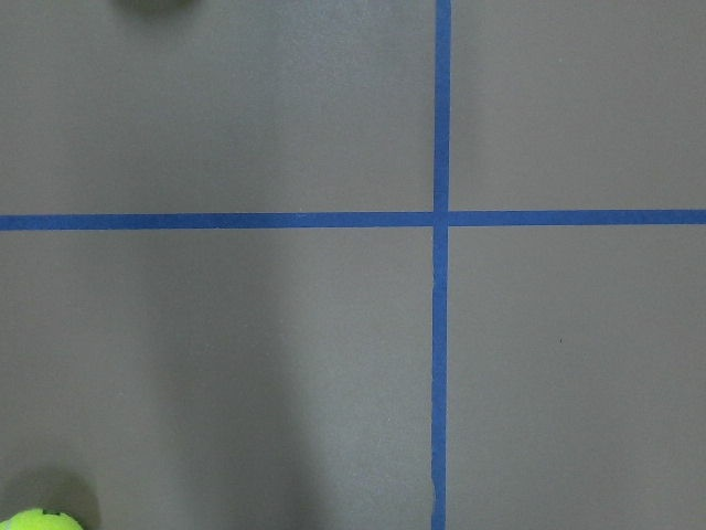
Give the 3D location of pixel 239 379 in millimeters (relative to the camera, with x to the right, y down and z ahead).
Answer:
(-78, 80, 349)

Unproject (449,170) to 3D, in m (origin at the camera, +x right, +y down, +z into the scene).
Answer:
(0.065, -0.062, 0.342)

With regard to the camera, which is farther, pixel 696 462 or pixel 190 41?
pixel 696 462

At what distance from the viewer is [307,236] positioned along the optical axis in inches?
13.51

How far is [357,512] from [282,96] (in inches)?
11.45

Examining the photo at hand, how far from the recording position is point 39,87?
33.0 centimetres

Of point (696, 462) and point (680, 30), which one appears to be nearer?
point (680, 30)

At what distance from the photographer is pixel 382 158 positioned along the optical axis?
1.116 feet

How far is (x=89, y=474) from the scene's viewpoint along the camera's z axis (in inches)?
13.82

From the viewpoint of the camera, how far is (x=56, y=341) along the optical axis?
0.34 m

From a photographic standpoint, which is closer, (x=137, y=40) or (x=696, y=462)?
(x=137, y=40)

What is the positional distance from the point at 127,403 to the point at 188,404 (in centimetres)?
4.1

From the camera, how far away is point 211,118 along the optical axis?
1.099ft

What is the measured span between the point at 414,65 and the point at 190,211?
0.18 metres

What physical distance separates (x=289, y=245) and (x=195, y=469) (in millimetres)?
169

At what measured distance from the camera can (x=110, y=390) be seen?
0.35m

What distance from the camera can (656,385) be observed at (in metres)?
0.36

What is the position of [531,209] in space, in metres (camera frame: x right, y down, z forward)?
(0.121, -0.037, 0.346)

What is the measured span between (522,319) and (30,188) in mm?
342

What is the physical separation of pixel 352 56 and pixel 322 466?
0.916 feet

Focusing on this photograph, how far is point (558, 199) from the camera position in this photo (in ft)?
1.13
